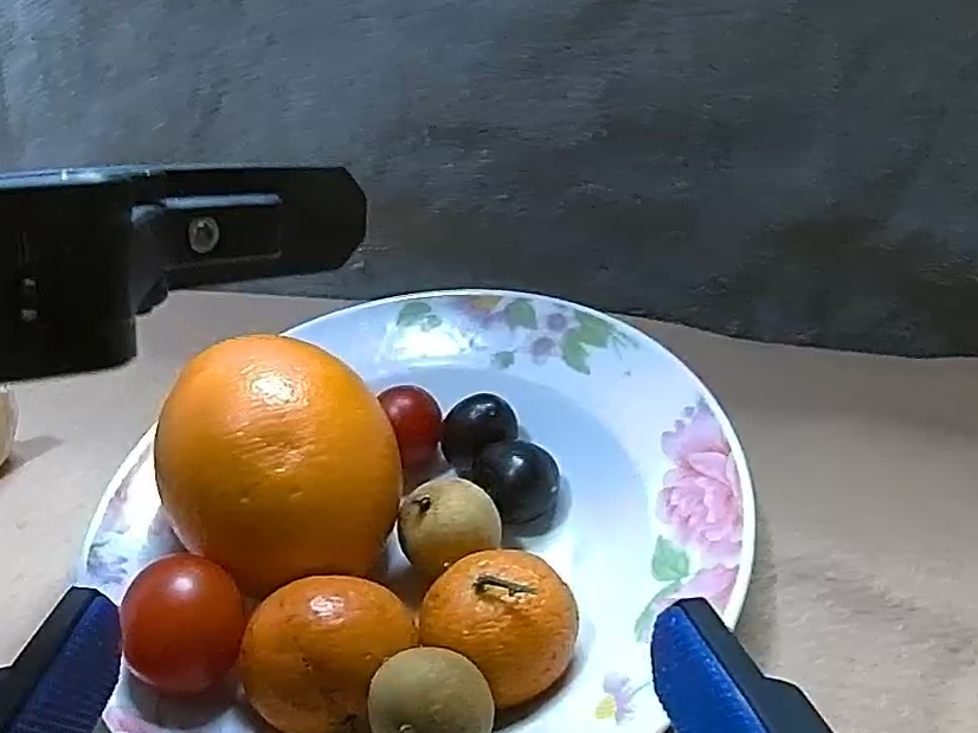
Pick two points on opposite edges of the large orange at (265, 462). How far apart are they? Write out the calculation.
Physical span ≈ 6.1 cm
Opposite edges: (157, 485), (394, 437)
Span in pixels = √((394 − 157)² + (485 − 437)²) = 242 px
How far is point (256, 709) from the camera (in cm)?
15.0
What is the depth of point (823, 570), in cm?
16.7
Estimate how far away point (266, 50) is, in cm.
23.8
